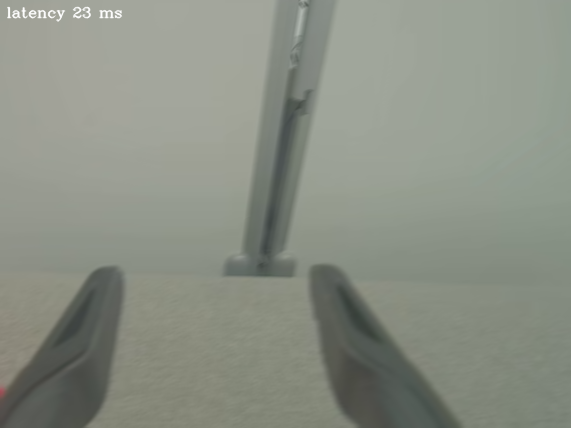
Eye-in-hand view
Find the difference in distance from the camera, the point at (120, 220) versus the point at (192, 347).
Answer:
338 mm
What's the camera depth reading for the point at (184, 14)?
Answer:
589 mm
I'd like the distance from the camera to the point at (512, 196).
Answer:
812 mm
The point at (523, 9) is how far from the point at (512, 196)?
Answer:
282 mm
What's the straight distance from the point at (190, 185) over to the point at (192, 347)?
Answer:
375 mm
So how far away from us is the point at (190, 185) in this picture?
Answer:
688 mm
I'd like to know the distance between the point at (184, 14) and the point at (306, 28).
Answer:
161 mm
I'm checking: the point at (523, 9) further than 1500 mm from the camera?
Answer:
No
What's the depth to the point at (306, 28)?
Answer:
641 mm
